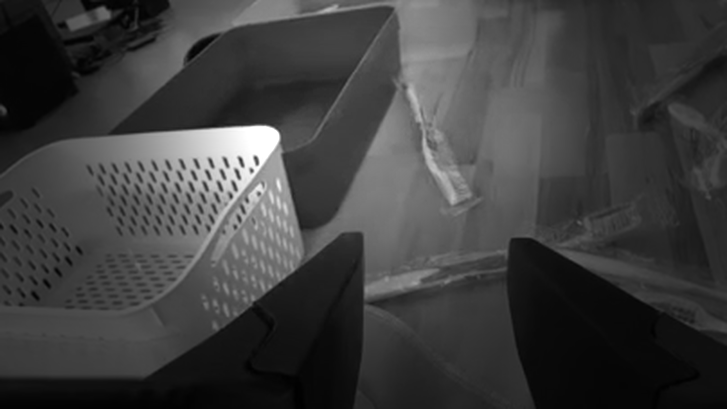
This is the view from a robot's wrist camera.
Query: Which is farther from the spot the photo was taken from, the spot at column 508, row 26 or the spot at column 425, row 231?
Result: the spot at column 508, row 26
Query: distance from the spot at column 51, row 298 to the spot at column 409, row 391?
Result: approx. 0.261 metres
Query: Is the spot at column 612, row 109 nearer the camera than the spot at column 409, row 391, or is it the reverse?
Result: the spot at column 409, row 391
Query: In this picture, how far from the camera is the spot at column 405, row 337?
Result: approx. 0.295 metres
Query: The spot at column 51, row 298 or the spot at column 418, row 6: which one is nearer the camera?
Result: the spot at column 51, row 298
